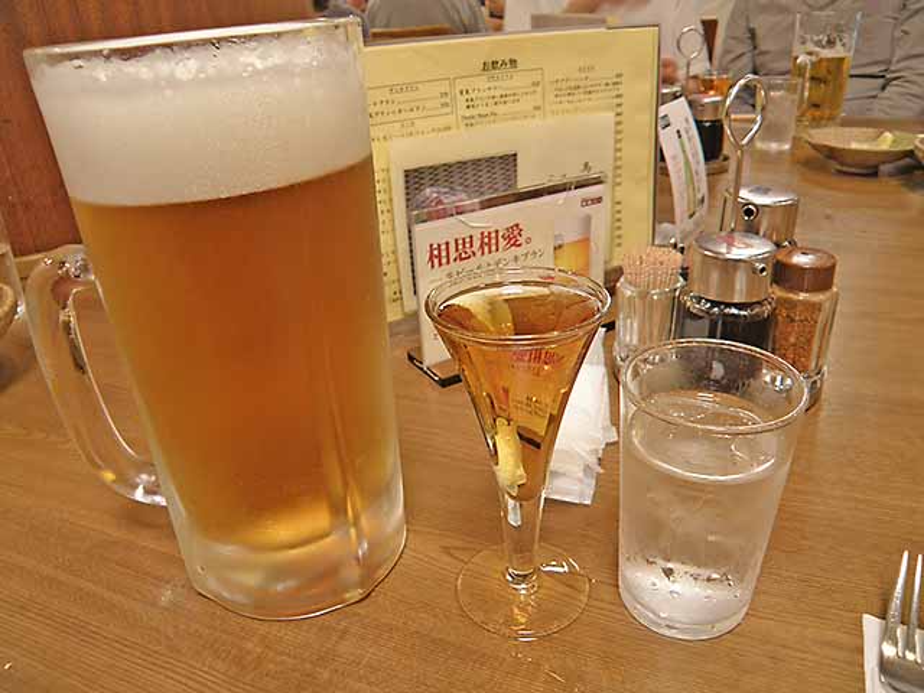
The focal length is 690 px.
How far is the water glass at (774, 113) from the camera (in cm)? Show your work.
Edges: (783, 75), (773, 152)
True size ≈ 11.0 cm
Apparent size = √((783 - 773)² + (152 - 75)²) = 78 px
Distance from the camera = focal length × true size / apparent size = 690 × 11.0 / 78 = 97.3 cm
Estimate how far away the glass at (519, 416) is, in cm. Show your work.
Edges: (524, 266), (498, 634)
True size ≈ 14.2 cm
Apparent size = √((524 - 498)² + (634 - 266)²) = 369 px
Distance from the camera = focal length × true size / apparent size = 690 × 14.2 / 369 = 26.6 cm
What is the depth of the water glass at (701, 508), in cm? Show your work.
Edges: (729, 340), (653, 631)
True size ≈ 11.6 cm
Apparent size = √((729 - 653)² + (631 - 340)²) = 301 px
Distance from the camera = focal length × true size / apparent size = 690 × 11.6 / 301 = 26.6 cm
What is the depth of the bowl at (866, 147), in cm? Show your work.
Edges: (802, 137), (914, 147)
True size ≈ 14.0 cm
Apparent size = √((914 - 802)² + (147 - 137)²) = 112 px
Distance from the camera = focal length × true size / apparent size = 690 × 14.0 / 112 = 86.2 cm
